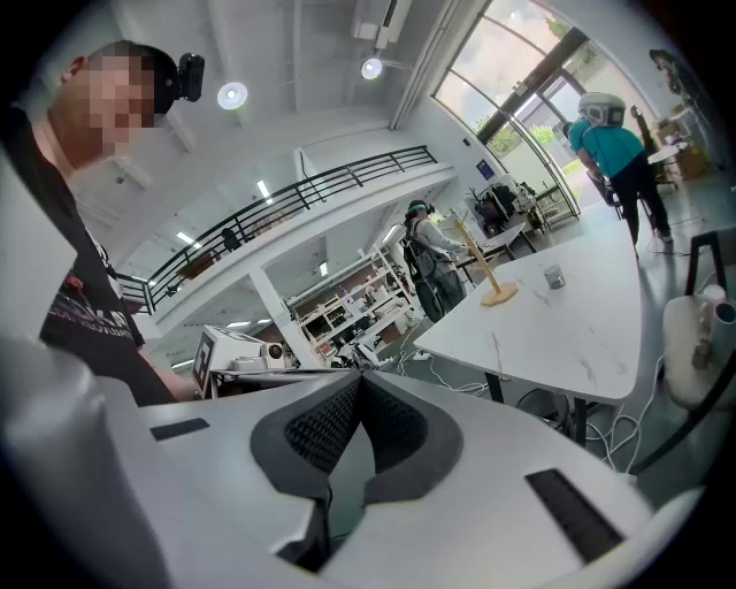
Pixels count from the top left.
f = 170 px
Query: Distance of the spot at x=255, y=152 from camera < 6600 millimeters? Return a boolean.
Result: True
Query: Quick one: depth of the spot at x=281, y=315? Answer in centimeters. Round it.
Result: It's about 263 centimeters away.
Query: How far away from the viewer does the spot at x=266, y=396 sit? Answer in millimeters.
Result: It's 69 millimeters away.
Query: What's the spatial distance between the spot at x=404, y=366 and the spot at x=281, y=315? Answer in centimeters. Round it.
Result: roughly 201 centimeters
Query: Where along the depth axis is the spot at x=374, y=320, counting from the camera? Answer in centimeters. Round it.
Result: Approximately 356 centimeters.
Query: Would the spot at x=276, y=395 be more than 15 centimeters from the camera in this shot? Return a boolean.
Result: False
